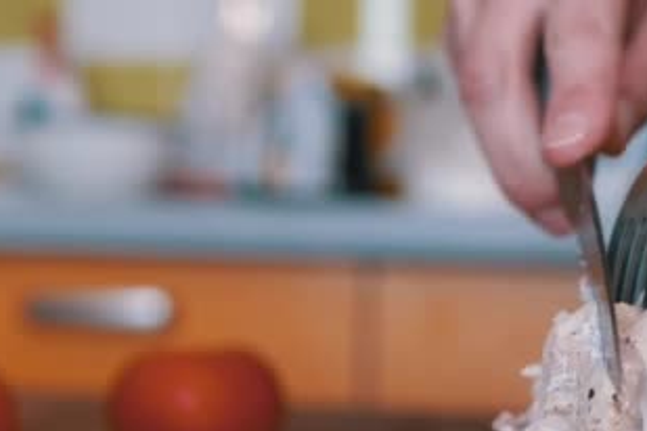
nearest to cam (pixel x=279, y=21|the orange kitchen cabinet located at x=88, y=350): The orange kitchen cabinet located at x=88, y=350.
camera depth of pixel x=118, y=95: 2.77 metres.
the orange kitchen cabinet located at x=88, y=350–pixel x=135, y=42 distance: 0.63 metres.
sensor-to-white bowl distance: 2.41 metres.
pixel x=135, y=42 distance from viewpoint: 2.75 metres.
Euclidean the white bowl located at x=93, y=160–pixel x=380, y=26: 0.43 metres.
pixel x=380, y=26 depth (from camera): 2.65 metres.
est. distance pixel x=118, y=95 to pixel x=279, y=21: 0.23 metres.
